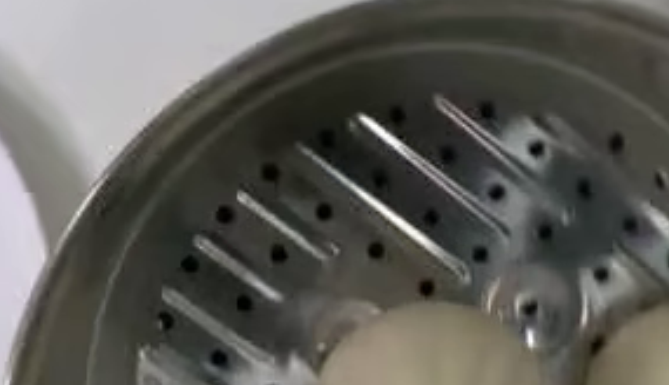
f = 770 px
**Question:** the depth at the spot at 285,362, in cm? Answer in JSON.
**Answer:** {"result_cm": 29.5}

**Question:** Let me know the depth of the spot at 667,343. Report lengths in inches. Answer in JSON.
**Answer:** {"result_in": 10.6}

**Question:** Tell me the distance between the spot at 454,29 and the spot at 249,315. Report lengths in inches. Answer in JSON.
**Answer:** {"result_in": 5.1}

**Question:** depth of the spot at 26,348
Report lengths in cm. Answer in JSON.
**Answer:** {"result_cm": 22.7}

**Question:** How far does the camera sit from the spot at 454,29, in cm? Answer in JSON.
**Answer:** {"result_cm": 26.7}

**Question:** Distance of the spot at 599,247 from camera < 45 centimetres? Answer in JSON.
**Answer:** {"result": true}

